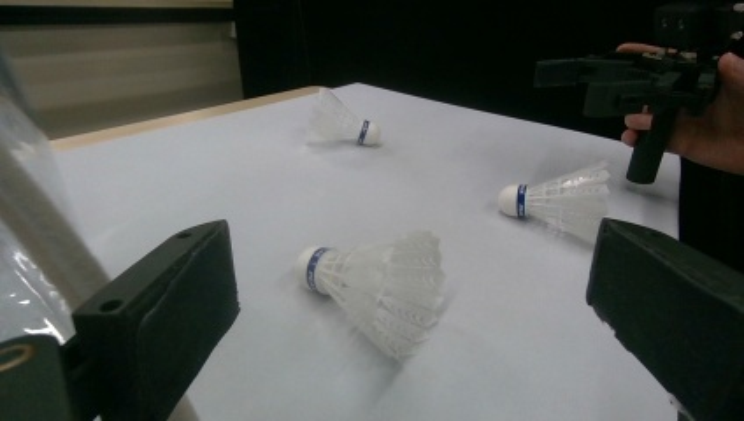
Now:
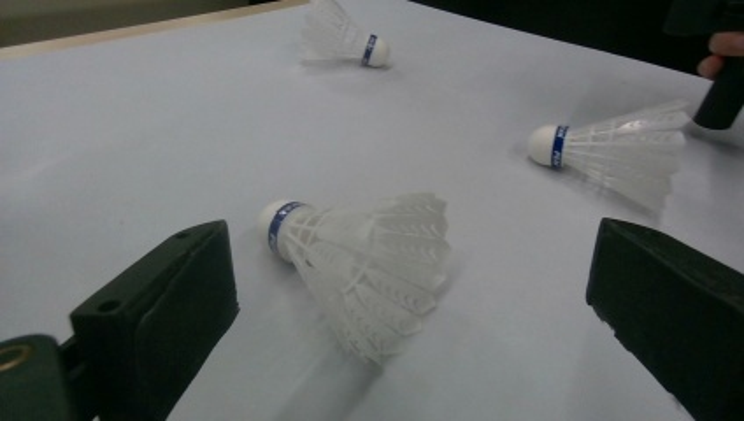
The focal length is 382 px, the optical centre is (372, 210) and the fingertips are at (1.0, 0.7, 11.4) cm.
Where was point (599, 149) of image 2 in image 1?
[552, 201]
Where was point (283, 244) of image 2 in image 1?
[319, 278]
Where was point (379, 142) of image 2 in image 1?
[380, 204]
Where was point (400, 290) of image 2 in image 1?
[409, 311]
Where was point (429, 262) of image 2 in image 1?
[429, 287]
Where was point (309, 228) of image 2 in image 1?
[341, 263]
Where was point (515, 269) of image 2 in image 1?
[497, 294]
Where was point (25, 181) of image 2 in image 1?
[100, 243]
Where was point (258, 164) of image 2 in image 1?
[286, 222]
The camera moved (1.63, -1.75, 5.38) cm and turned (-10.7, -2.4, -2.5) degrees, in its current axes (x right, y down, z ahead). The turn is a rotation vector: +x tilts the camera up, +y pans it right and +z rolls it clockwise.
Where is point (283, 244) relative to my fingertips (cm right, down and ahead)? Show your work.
In image 1: (319, 278)
Lens distortion: small
Without the rotation = (319, 278) rotated by (10.7, 2.4, 2.5) degrees = (335, 204)
Disparity in x = 335 - 283 = 52 px
Pixels from centre = 335 - 372 = -37 px
Depth = (focal length × move right - pixels from centre × move ahead) / disparity = (382 × 1.63 - (-37) × 5.38) / 52 = (622.66 - (-199.06)) / 52 = 821.72 / 52 = 15.8 cm
Right of the camera = (x - centre x) × depth / focal length = (283 - 372) × 15.8 / 382 = -3.7 cm
Down from the camera = (y - centre y) × depth / focal length = (244 - 210) × 15.8 / 382 = 1.4 cm
From the fingertips = (right, down, depth) - fingertips = (-3.7, 1.4, 15.8) - (1.0, 0.7, 11.4) = (-4.7, 0.7, 4.4) cm
Between the fingers? no
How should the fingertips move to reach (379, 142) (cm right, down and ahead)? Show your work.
In image 1: (380, 204)
Lens distortion: small
Without the rotation = (380, 204) rotated by (10.7, 2.4, 2.5) degrees = (398, 132)
Disparity in x = 398 - 379 = 19 px
Pixels from centre = 398 - 372 = 26 px
Depth = (focal length × move right - pixels from centre × move ahead) / disparity = (382 × 1.63 - 26 × 5.38) / 19 = (622.66 - 139.88) / 19 = 482.78 / 19 = 25.4 cm
Right of the camera = (x - centre x) × depth / focal length = (379 - 372) × 25.4 / 382 = 0.5 cm
Down from the camera = (y - centre y) × depth / focal length = (142 - 210) × 25.4 / 382 = -4.5 cm
From the fingertips = (right, down, depth) - fingertips = (0.5, -4.5, 25.4) - (1.0, 0.7, 11.4) = (-0.5, -5.2, 14.0) cm
Between the fingers? no
